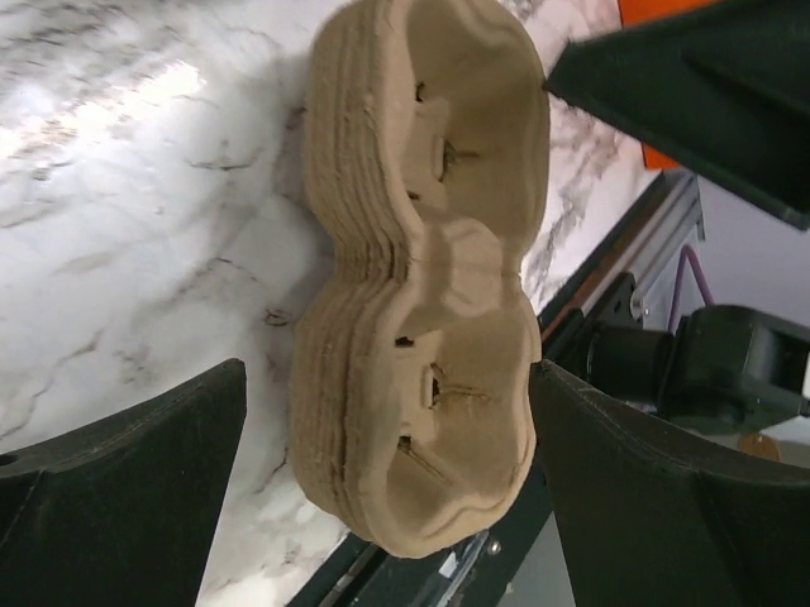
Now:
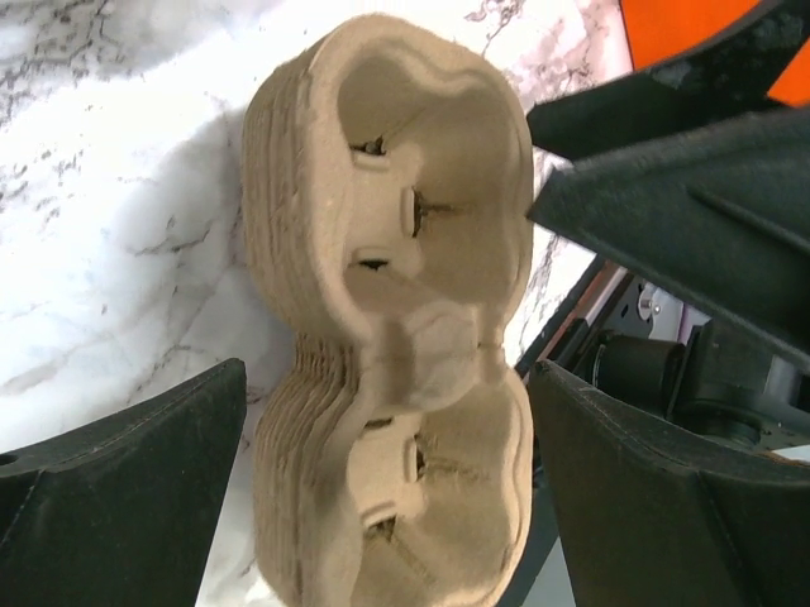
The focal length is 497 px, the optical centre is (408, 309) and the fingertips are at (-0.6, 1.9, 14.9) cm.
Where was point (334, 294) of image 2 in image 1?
[395, 184]
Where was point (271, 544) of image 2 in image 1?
[311, 429]
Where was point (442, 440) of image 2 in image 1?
[457, 368]
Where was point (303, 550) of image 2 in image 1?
[350, 421]
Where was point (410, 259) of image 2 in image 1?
[437, 200]
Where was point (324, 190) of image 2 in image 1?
[394, 92]
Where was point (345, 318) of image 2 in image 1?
[402, 208]
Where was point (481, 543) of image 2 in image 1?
[490, 463]
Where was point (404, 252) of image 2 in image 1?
[432, 192]
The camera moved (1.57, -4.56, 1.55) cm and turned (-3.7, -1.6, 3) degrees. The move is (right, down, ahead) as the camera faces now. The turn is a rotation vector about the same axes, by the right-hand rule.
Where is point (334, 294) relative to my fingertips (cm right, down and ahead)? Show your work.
In image 1: (395, 184)
Lens distortion: small
Corrected for the turn = (395, 184) rotated by (3.7, 1.6, -3) degrees = (401, 150)
Disparity in y = 150 - 294 = -144 px
Pixels from centre = 150 - 309 = -159 px
Depth = (focal length × move down - pixels from centre × move ahead) / disparity = (497 × (-4.56) - (-159) × 1.55) / (-144) = (-2266.32 - (-246.45)) / (-144) = -2019.87 / (-144) = 14.0 cm
Right of the camera = (x - centre x) × depth / focal length = (334 - 408) × 14.0 / 497 = -2.1 cm
Down from the camera = (y - centre y) × depth / focal length = (294 - 309) × 14.0 / 497 = -0.4 cm
From the fingertips = (right, down, depth) - fingertips = (-2.1, -0.4, 14.0) - (-0.6, 1.9, 14.9) = (-1.5, -2.3, -0.9) cm
Between the fingers? no
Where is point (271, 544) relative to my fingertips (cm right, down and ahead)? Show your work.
In image 1: (311, 429)
Lens distortion: small
Corrected for the turn = (311, 429) rotated by (3.7, 1.6, -3) degrees = (332, 399)
Disparity in y = 399 - 544 = -145 px
Pixels from centre = 399 - 309 = 90 px
Depth = (focal length × move down - pixels from centre × move ahead) / disparity = (497 × (-4.56) - 90 × 1.55) / (-145) = (-2266.32 - 139.5) / (-145) = -2405.82 / (-145) = 16.6 cm
Right of the camera = (x - centre x) × depth / focal length = (271 - 408) × 16.6 / 497 = -4.6 cm
Down from the camera = (y - centre y) × depth / focal length = (544 - 309) × 16.6 / 497 = 7.8 cm
From the fingertips = (right, down, depth) - fingertips = (-4.6, 7.8, 16.6) - (-0.6, 1.9, 14.9) = (-4.0, 5.9, 1.7) cm
Between the fingers? no
